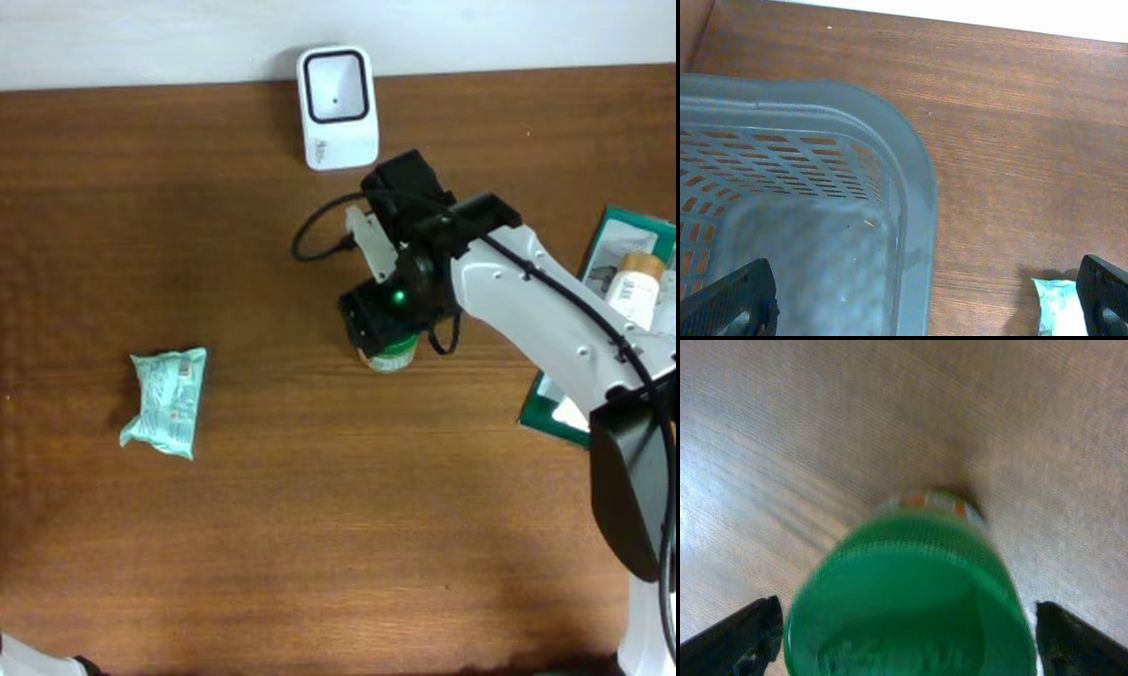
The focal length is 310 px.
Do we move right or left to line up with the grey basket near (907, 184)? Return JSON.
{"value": "left"}
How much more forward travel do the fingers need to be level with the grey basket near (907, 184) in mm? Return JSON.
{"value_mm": 75}
